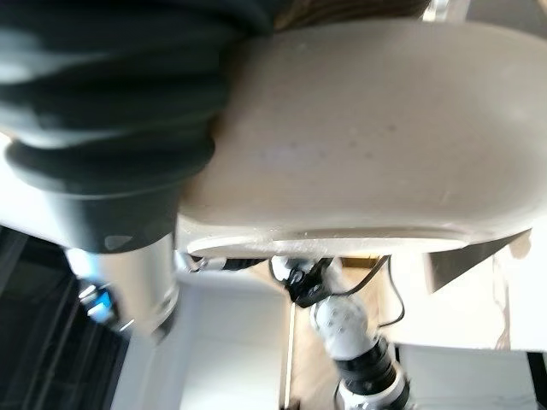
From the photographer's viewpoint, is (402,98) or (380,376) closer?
(402,98)

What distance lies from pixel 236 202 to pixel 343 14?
6.2 cm

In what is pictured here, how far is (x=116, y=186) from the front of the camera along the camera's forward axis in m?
0.060

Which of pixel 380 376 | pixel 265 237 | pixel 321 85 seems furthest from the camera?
pixel 380 376

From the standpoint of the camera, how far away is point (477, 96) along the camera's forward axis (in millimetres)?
76

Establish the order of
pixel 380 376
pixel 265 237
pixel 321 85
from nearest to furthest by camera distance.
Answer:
pixel 321 85, pixel 265 237, pixel 380 376

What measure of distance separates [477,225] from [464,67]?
0.185 ft

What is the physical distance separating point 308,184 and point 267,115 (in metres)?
0.024

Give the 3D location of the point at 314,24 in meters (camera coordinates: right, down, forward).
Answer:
(0.015, -0.054, 0.076)

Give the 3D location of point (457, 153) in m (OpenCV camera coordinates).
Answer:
(0.059, -0.019, 0.081)

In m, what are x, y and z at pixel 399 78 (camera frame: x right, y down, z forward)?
(0.038, -0.038, 0.073)

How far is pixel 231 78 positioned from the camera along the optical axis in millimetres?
71

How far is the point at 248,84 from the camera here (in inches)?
2.86

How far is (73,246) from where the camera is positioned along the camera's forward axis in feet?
0.253

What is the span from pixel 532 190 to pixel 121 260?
0.138 meters

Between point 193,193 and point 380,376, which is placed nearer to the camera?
point 193,193

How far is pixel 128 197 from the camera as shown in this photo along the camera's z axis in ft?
0.216

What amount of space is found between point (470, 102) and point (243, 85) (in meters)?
0.064

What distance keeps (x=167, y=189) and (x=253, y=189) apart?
0.028 m

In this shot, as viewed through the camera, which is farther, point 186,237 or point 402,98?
point 186,237

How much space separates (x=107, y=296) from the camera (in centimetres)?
12.0

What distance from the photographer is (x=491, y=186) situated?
0.087 metres

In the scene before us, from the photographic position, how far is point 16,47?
0.131ft
